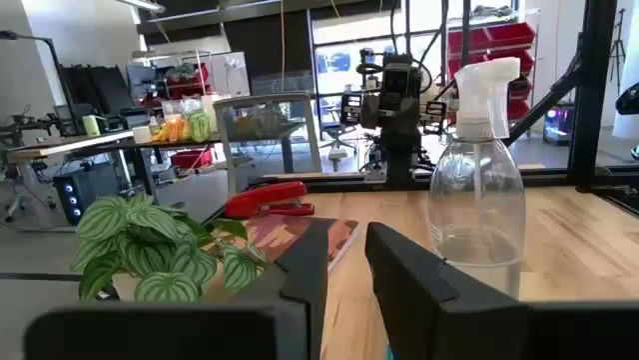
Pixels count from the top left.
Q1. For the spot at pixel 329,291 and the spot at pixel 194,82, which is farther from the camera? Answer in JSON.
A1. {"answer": "spot at pixel 194,82"}

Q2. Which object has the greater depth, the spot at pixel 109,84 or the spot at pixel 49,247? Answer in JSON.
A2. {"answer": "spot at pixel 109,84"}

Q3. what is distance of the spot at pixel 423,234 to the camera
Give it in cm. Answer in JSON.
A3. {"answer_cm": 48}

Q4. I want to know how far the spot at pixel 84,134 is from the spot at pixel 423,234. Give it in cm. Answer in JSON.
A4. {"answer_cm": 402}

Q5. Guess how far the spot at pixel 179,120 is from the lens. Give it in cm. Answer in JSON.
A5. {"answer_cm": 243}

